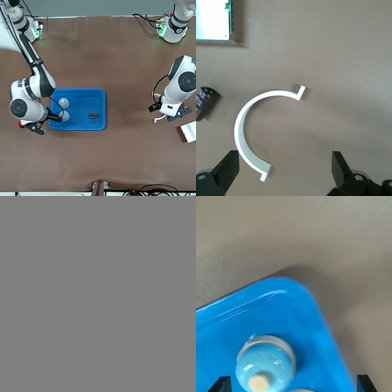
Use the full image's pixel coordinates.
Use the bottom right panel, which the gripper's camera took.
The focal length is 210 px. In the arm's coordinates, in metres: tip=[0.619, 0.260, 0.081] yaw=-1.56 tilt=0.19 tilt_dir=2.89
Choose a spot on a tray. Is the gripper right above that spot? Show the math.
Tray: pixel (196, 345)
Where the gripper would land: (301, 333)
Offset right in the picture ≈ -0.127 m
Offset up in the picture ≈ -0.019 m
Picture right, in the arm's axes = (cos(yaw), sin(yaw)) = (cos(-1.56), sin(-1.56)) = (0.011, -1.000)
Picture up, in the arm's axes = (-sin(yaw), cos(yaw)) = (1.000, 0.011)
Move = offset right · picture right + offset up · picture up = -0.127 · (0.011, -1.000) + (-0.019) · (1.000, 0.011) = (-0.020, 0.127) m
New position = tip + move = (0.619, 0.260) + (-0.020, 0.127) = (0.599, 0.387) m
Distance to move = √((-0.020)² + 0.127²) = 0.129 m
Lined up (within 0.02 m)? 0.129 ≥ 0.02, so no
